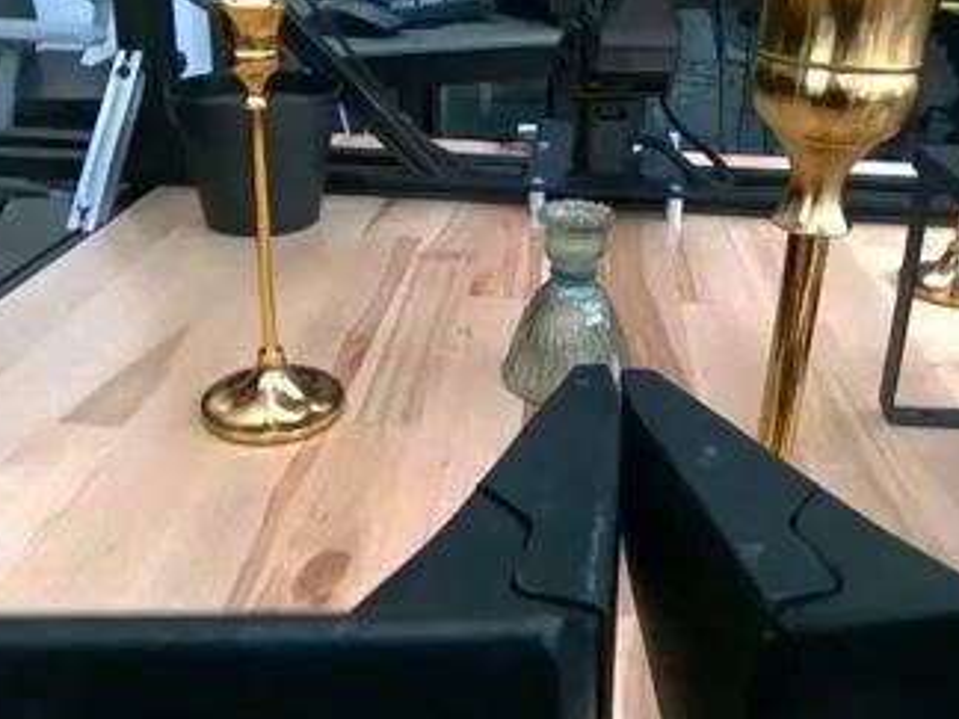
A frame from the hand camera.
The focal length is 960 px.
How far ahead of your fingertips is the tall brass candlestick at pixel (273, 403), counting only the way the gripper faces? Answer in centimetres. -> Around 29.9cm.
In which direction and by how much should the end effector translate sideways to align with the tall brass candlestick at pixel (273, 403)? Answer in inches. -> 5.4in left.
